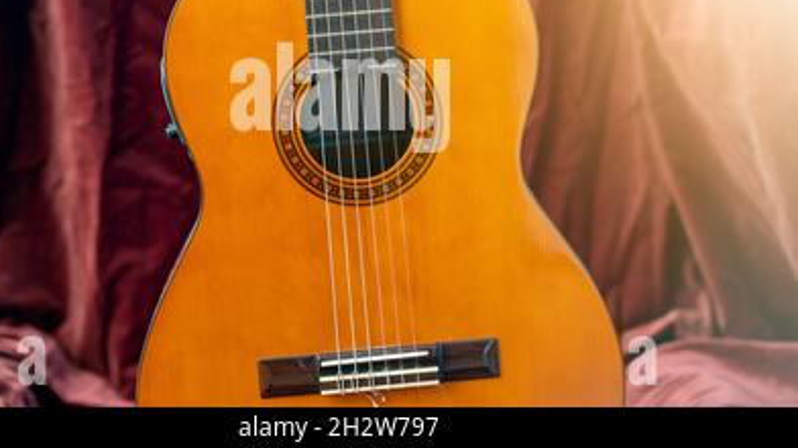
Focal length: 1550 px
**Question:** How much jaw opening does the sound hole at (357, 121) require (cm)? A rough figure will do.
**Answer:** 9

**Question:** real length of the guitar bridge at (379, 369) (cm)? A rough figure will do.
**Answer:** 18

